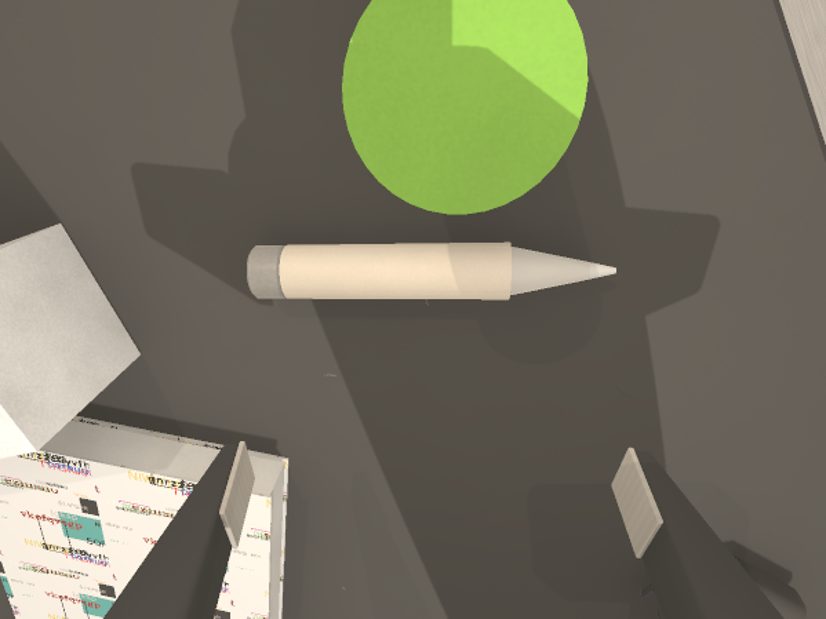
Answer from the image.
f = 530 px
Q: please estimate depth for the book located at 108,523
Tell me briefly.
A: Looks like 22.8 cm.
Q: Left or right of the gripper: the book located at 108,523? Tell me briefly.
A: I'd say left.
Q: Is the tool tip closer to the marker located at 408,270 or the cylinder located at 464,97? Tell me briefly.
A: The answer is the marker.
Q: if the hand moves 1.6 cm straight ahead, does it still fall short of the spot at pixel 19,565
Return a boolean.
A: True
Q: Left or right: where is the spot at pixel 793,422 relative to the jaws? Tell me briefly.
A: The spot at pixel 793,422? right.
Q: Tell me how far the end effector's fingertips are from the spot at pixel 127,308. Tell me briefly.
A: 13.1 cm away.
